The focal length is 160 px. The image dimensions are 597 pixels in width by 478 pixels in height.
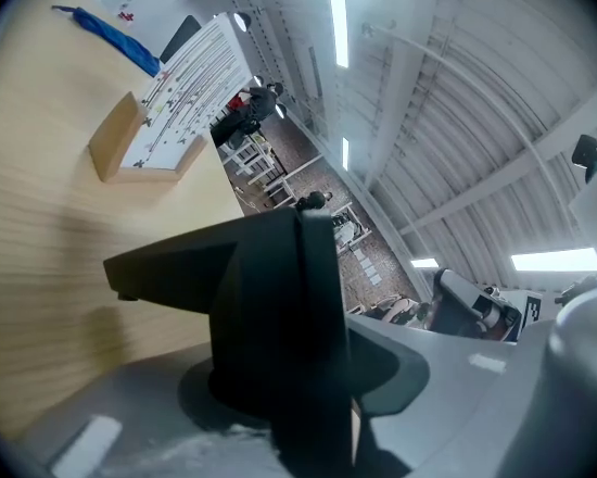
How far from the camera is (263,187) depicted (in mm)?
4798

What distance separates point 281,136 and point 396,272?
531.9 cm

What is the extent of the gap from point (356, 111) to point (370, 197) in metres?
2.238

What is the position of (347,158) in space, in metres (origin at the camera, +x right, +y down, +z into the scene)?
(1.237, -2.027, 3.758)

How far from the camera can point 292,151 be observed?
457.8cm

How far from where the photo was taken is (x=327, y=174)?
452.0 centimetres

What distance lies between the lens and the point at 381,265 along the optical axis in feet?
14.211

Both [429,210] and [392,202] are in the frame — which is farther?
[392,202]

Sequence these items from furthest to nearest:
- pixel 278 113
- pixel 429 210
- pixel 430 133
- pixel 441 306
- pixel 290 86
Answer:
pixel 278 113 → pixel 290 86 → pixel 429 210 → pixel 430 133 → pixel 441 306

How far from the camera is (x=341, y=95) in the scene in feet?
9.629

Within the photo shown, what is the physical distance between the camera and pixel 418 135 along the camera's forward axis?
1937mm

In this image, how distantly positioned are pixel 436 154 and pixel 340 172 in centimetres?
282.9

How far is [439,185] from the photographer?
7.113 feet

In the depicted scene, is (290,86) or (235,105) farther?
(290,86)

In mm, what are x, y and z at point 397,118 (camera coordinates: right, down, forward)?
(1513, -1824, 1925)

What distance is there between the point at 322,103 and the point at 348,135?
1.102m

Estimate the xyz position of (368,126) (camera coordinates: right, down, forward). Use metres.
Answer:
(1.505, -2.413, 2.944)

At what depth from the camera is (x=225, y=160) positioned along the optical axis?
2.598 meters

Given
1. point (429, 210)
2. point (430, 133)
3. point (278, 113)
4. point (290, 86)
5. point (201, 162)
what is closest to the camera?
point (201, 162)

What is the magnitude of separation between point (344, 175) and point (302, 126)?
6.725ft

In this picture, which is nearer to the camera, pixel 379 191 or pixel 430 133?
pixel 430 133

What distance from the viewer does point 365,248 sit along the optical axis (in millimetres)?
4444

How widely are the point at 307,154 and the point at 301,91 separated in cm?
187.9
